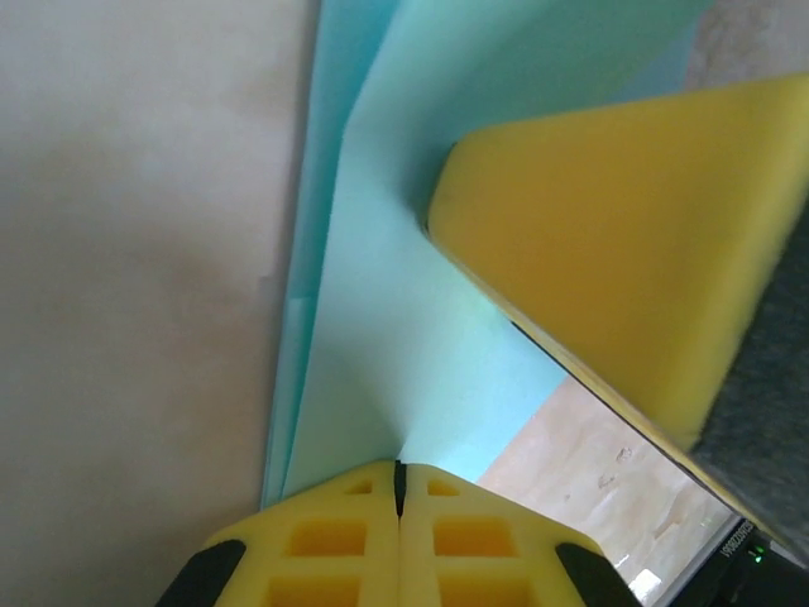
| end effector centering move for the thin turquoise paper sheet at (422, 376) | Right 0.4 centimetres; up 2.1 centimetres. |
| depth to the thin turquoise paper sheet at (422, 376) | 9.0 centimetres. |
